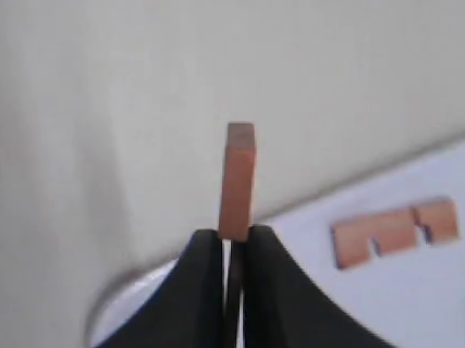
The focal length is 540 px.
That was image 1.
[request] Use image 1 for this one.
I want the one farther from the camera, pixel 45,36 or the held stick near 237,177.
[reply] pixel 45,36
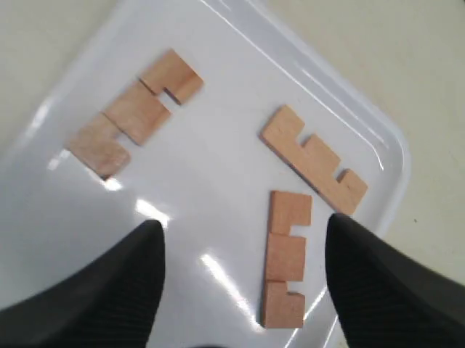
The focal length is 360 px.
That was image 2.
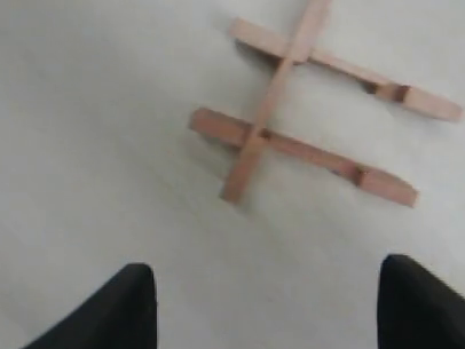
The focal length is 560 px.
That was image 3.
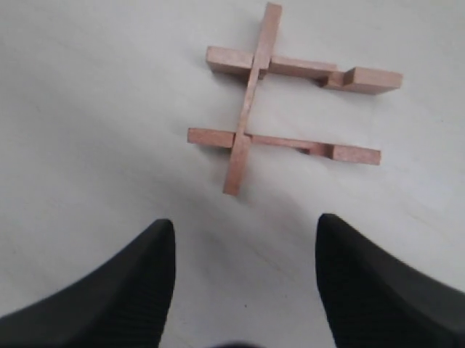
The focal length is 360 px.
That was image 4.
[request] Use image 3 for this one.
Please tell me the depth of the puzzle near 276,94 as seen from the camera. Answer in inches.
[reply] 7.5
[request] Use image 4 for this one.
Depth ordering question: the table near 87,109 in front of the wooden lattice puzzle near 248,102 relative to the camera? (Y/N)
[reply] N
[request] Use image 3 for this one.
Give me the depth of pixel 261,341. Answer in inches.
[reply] 8.3
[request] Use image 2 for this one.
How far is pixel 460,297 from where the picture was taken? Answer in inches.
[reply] 2.7
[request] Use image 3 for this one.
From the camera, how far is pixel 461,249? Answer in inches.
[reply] 8.0
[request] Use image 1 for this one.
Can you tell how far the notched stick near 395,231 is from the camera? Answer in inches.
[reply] 12.0
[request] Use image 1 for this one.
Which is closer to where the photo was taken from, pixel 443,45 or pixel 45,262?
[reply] pixel 45,262
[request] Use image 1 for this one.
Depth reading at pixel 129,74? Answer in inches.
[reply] 10.0
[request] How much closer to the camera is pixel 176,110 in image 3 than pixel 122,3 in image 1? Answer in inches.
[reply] 2.0
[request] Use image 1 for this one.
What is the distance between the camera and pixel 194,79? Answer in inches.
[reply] 10.4
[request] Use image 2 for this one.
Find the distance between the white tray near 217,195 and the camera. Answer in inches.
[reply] 8.0
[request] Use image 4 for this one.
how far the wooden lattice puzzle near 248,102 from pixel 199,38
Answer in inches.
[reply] 1.7
